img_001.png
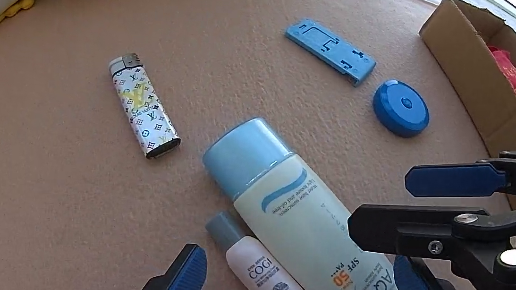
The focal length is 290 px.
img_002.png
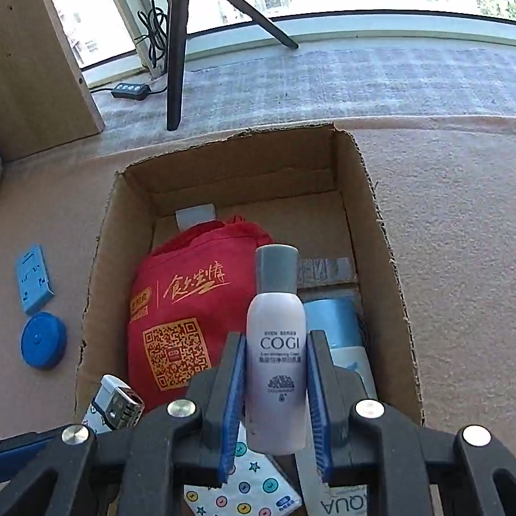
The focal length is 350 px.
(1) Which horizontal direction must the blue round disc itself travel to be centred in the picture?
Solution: Right.
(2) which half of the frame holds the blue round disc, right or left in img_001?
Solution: Right.
